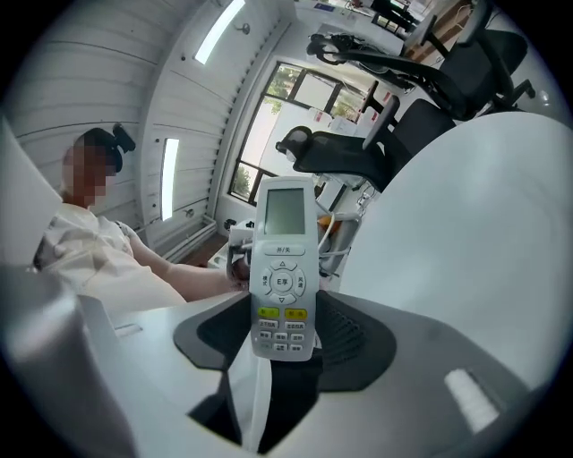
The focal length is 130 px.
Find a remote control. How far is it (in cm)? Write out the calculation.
Position in the image: (285, 259)
Endpoints: (249, 271), (318, 267)
Apparent size = √((318 − 249)² + (271 − 267)²) = 69 px
Real size ≈ 4.9 cm
Distance from the camera = focal length × real size ÷ apparent size = 130 × 4.9 ÷ 69 = 9.2 cm
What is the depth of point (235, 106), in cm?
222.4
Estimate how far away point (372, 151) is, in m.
0.73
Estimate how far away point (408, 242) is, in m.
0.18
